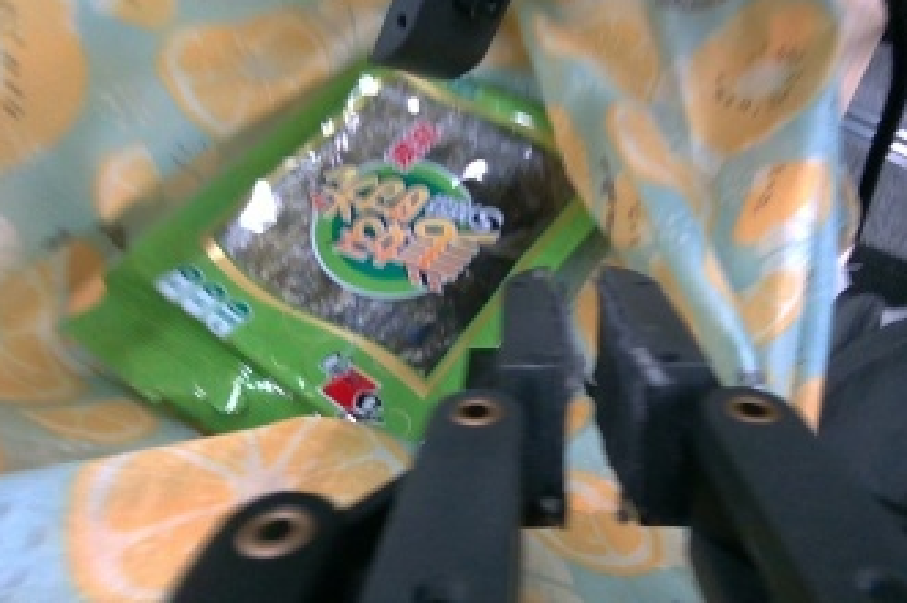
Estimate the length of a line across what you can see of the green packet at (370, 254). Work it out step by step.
True size ≈ 14.0 cm
Endpoints: (192, 417), (534, 105)
Apparent size = √((534 - 192)² + (417 - 105)²) = 463 px
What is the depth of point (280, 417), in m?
0.151
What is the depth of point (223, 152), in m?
0.176
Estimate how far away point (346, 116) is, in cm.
19.8
